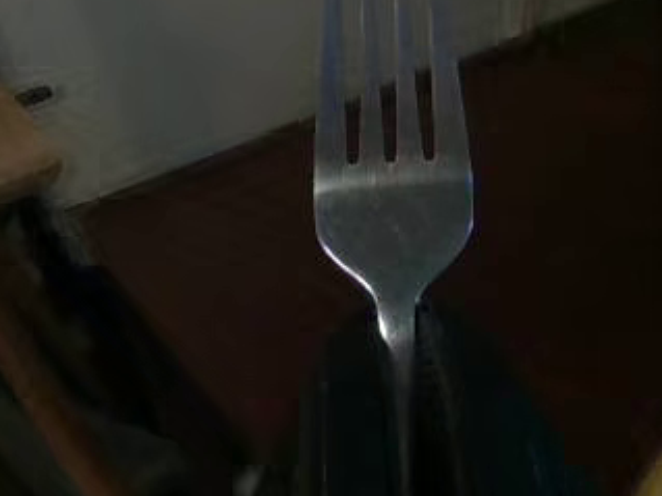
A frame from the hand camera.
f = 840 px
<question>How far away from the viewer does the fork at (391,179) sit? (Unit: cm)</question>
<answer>12.0 centimetres</answer>
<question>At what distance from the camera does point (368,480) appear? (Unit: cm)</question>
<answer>7.5 centimetres</answer>
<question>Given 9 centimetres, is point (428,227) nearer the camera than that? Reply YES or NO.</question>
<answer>NO</answer>
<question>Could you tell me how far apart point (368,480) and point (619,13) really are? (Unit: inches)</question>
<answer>32.2 inches</answer>
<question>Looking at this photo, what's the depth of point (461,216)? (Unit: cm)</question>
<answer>11.6 centimetres</answer>
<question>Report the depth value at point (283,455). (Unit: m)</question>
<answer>0.080 metres</answer>
